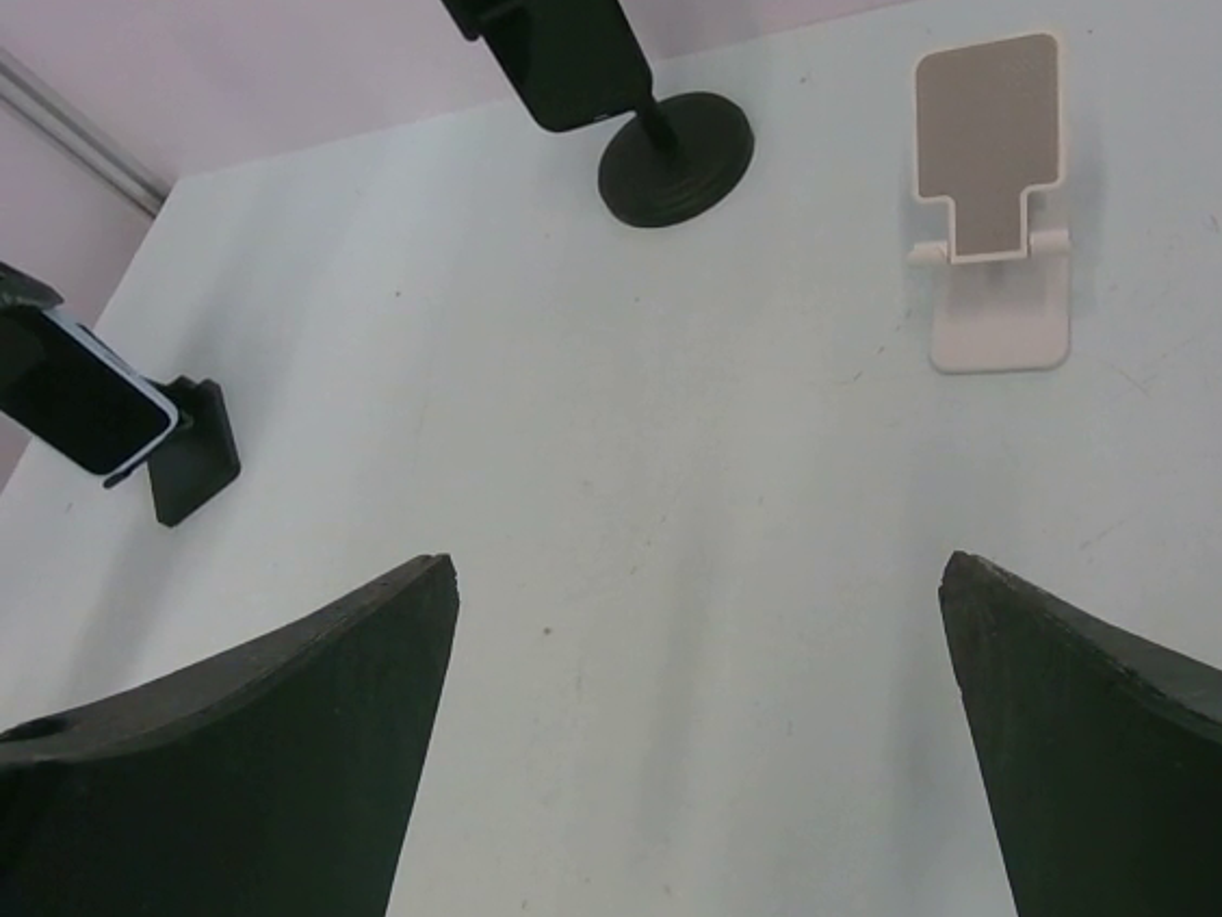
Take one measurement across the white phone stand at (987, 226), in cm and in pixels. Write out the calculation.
Real size ≈ 14.8 cm
Endpoints: (979, 46), (994, 371)
Apparent size = √((994 − 979)² + (371 − 46)²) = 325 px
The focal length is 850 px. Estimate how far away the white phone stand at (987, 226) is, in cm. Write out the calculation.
Depth = focal length × real size / apparent size = 850 × 14.8 / 325 = 38.7 cm
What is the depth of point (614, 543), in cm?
46.2
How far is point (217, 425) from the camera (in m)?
0.631
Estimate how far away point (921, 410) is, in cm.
42.9
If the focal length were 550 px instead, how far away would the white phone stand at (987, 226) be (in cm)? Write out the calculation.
Depth = focal length × real size / apparent size = 550 × 14.8 / 325 = 25.0 cm
